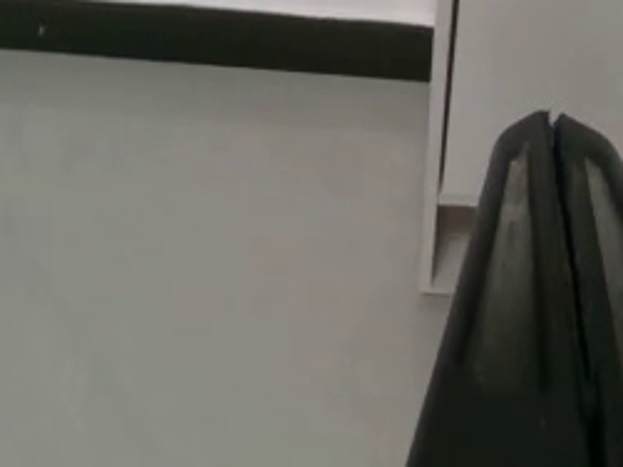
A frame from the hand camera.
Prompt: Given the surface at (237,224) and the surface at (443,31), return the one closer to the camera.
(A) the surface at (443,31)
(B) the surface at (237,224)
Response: A

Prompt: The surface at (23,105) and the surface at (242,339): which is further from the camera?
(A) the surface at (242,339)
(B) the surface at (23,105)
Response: B

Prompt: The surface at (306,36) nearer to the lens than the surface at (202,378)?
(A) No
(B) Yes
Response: A

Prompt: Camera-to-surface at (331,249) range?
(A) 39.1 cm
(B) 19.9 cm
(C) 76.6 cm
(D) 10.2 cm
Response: C

